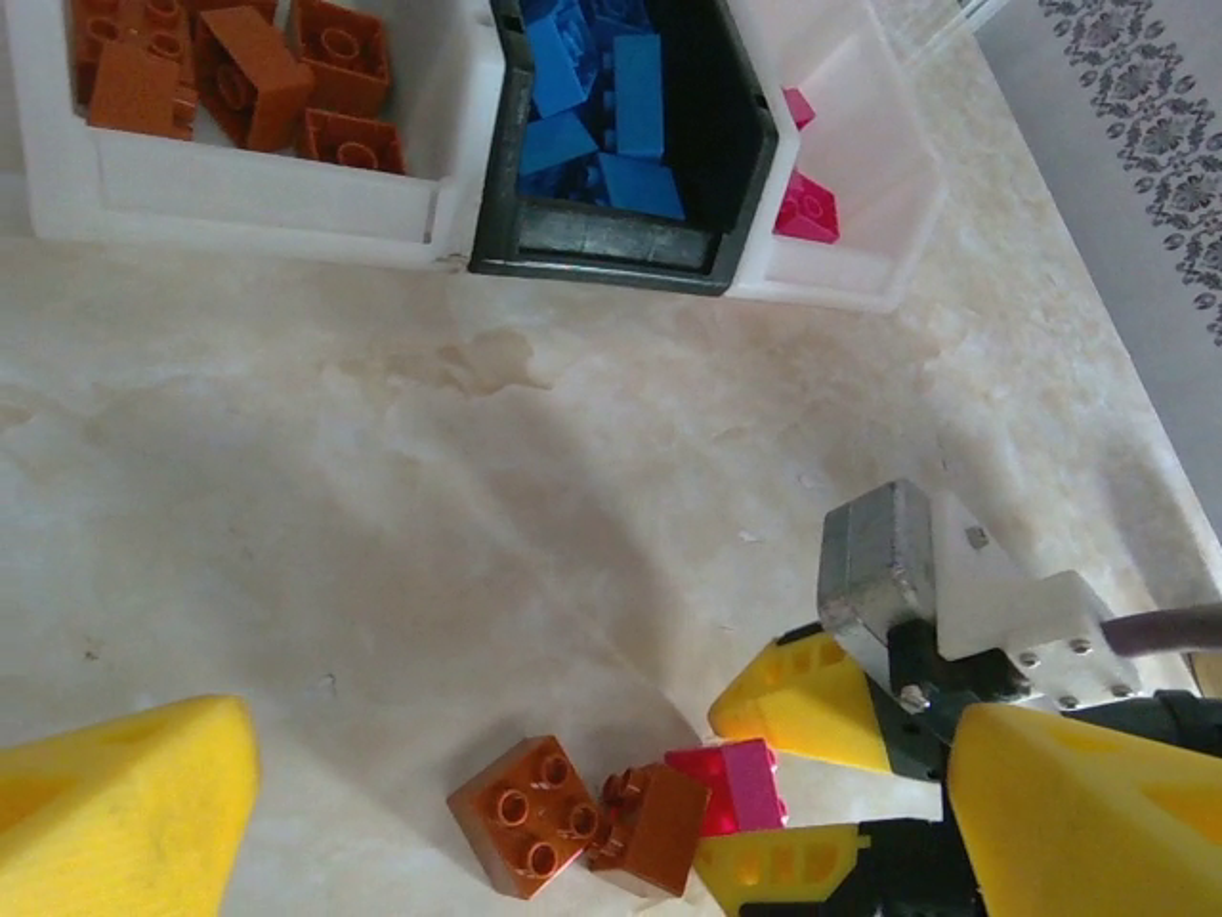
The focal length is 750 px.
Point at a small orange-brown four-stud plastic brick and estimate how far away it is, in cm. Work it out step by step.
Location: (524, 812)
Edge pixels: (493, 765), (563, 870)
Size in pixels = √((563 − 493)² + (870 − 765)²) = 126 px
Real size ≈ 3.4 cm
Depth = focal length × real size / size in pixels = 750 × 3.4 / 126 = 20.2 cm
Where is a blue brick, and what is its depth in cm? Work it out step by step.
Location: (638, 134)
Edge pixels: (613, 97), (661, 97)
Size in pixels = 661 − 613 = 48 px
Real size ≈ 1.9 cm
Depth = focal length × real size / size in pixels = 750 × 1.9 / 48 = 29.7 cm
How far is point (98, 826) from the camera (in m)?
0.066
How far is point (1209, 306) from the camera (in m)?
0.630
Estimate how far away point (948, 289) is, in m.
0.491
